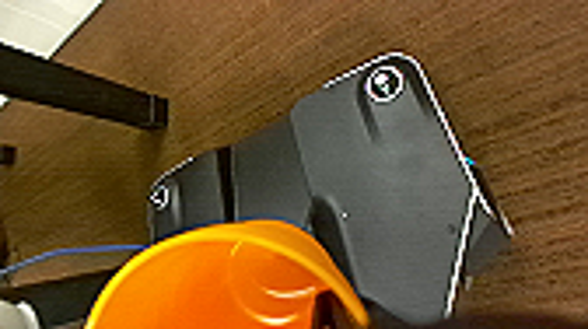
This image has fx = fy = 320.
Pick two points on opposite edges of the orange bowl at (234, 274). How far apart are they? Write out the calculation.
Physical size ≈ 8.6 cm
Opposite edges: (117, 274), (341, 274)
Size in pixels = 341 − 117 = 224 px
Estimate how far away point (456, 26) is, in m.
0.61
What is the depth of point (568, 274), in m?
0.50
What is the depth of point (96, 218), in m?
1.09
